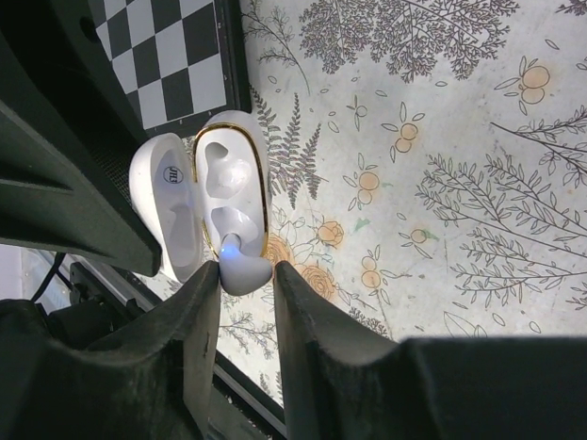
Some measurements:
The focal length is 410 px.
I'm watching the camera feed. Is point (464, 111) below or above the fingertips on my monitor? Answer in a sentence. In the shot, point (464, 111) is above the fingertips.
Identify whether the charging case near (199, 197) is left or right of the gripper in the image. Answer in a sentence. From the hand's current position, the charging case near (199, 197) is to the left.
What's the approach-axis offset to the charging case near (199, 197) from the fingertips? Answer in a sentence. The forward distance from the fingertips along the approach axis to the charging case near (199, 197) is 1.4 centimetres.
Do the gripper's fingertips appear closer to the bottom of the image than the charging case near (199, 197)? Yes.
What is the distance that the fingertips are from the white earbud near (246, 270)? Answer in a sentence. The Euclidean distance from the gripper fingertips to the white earbud near (246, 270) is 1.4 centimetres.
